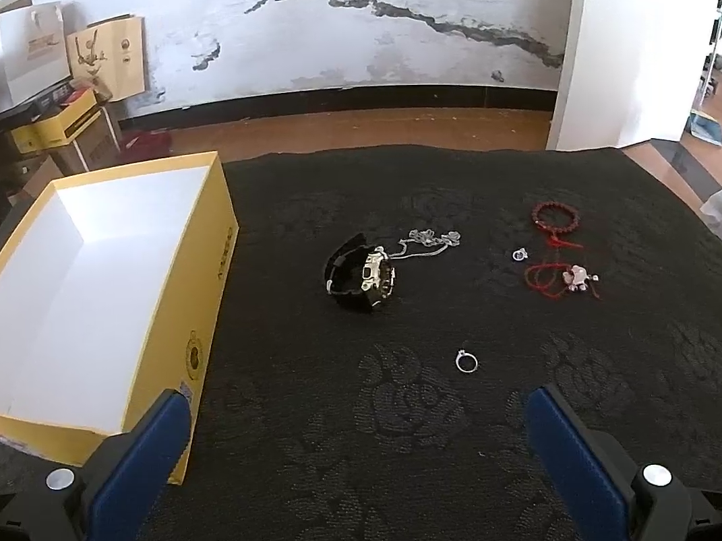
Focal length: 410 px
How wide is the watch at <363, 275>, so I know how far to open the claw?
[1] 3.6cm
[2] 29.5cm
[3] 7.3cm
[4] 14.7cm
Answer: [3]
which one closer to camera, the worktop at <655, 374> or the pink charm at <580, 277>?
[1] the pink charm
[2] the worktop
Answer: [2]
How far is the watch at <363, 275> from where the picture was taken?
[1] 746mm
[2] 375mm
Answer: [2]
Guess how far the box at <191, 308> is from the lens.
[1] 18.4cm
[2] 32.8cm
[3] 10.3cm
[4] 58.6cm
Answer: [2]
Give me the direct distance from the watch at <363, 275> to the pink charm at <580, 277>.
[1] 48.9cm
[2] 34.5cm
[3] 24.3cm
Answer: [3]
